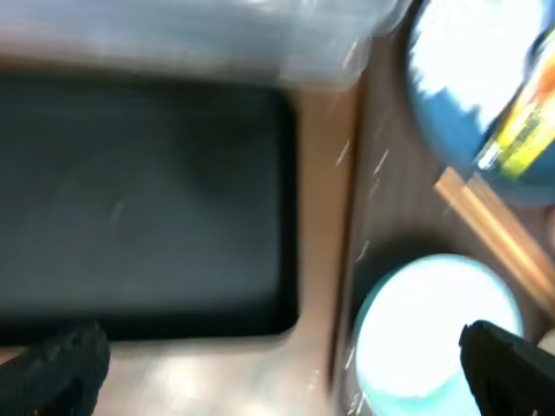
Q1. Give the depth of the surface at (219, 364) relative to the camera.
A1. approximately 11.5 inches

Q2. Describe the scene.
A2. A blurry view from above shows a large black tray on a brown surface, with a clear plastic-looking item along the top. To the right are a round white item with a light-blue rim, a blue round item holding something yellow, and a light-brown stick-like object. Two dark gripper tips show at the bottom corners.

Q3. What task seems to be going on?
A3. The gripper seems to be handling or sorting items on a table, though the exact task isn't clear.

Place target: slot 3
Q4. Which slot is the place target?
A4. Slot 3

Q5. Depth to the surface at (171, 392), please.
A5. approximately 11.3 inches

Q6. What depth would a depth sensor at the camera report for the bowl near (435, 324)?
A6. approximately 12.3 inches

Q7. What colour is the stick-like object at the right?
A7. It is light brown.

